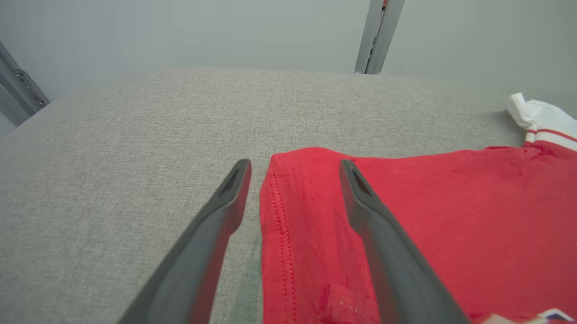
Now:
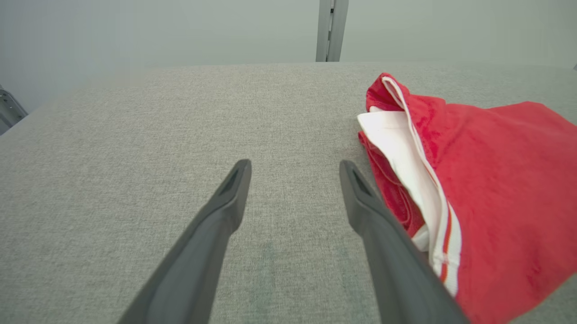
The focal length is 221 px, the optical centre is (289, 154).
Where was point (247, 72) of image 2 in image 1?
[292, 86]
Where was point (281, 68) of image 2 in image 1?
[332, 83]
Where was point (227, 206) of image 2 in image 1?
on the gripper
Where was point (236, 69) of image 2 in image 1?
[277, 81]
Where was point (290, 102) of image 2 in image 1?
[353, 141]
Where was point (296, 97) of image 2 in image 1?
[361, 134]
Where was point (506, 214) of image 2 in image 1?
out of view
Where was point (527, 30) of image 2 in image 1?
out of view
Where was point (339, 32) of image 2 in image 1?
[389, 34]
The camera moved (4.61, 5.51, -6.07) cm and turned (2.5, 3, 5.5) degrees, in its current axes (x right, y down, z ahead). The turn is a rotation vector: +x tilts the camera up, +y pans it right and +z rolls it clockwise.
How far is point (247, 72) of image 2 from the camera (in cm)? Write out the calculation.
Match in image 1: (292, 86)
Lens distortion: small
Corrected for the turn = (292, 86) rotated by (-2.5, -3, -5.5) degrees = (274, 97)
Disparity in x = 274 - 247 = 27 px
Pixels from centre = 274 - 289 = -15 px
Depth = (focal length · move right - pixels from centre · move ahead) / disparity = (221 · 4.61 - (-15) · (-6.07)) / 27 = (1018.81 - 91.05) / 27 = 927.76 / 27 = 34.4 cm
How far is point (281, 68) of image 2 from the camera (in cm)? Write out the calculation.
Match in image 1: (332, 83)
Lens distortion: small
Corrected for the turn = (332, 83) rotated by (-2.5, -3, -5.5) degrees = (313, 91)
Disparity in x = 313 - 281 = 32 px
Pixels from centre = 313 - 289 = 24 px
Depth = (focal length · move right - pixels from centre · move ahead) / disparity = (221 · 4.61 - 24 · (-6.07)) / 32 = (1018.81 - (-145.68)) / 32 = 1164.49 / 32 = 36.4 cm
